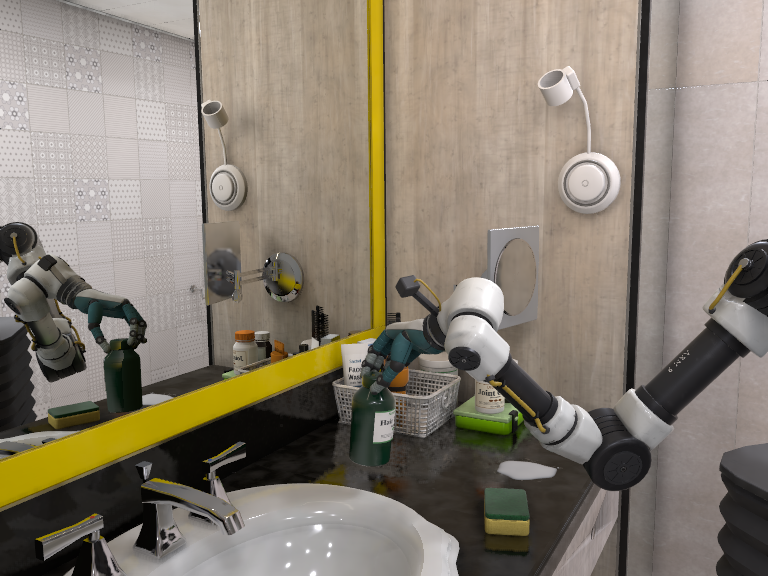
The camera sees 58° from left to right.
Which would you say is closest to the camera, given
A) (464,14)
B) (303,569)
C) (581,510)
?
(303,569)

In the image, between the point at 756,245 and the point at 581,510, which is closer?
the point at 756,245

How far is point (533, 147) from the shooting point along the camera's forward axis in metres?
1.512

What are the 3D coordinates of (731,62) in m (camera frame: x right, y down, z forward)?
(0.892, -0.579, 1.780)

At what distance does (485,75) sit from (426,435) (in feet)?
2.615

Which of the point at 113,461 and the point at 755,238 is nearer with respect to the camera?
the point at 113,461

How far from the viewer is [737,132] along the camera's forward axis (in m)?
1.793

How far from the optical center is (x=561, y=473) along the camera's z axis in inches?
49.02

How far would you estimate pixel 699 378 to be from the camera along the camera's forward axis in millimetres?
983

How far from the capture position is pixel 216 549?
993mm

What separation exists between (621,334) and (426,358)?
1.420 feet

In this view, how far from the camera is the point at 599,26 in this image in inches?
55.71

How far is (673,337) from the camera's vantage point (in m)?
1.932

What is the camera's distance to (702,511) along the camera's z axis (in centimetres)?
195.3

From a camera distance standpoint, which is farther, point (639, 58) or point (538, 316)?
point (538, 316)

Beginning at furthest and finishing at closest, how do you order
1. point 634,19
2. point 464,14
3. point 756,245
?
1. point 464,14
2. point 634,19
3. point 756,245

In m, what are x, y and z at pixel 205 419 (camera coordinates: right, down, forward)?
(-0.305, 0.225, 1.187)

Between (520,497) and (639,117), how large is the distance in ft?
2.632

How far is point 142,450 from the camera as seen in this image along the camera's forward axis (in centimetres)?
106.4

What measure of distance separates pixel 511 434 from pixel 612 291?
37.0cm

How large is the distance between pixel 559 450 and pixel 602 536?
0.482 meters

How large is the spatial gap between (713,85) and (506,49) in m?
0.660

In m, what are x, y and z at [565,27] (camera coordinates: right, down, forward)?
(0.379, -0.544, 1.448)
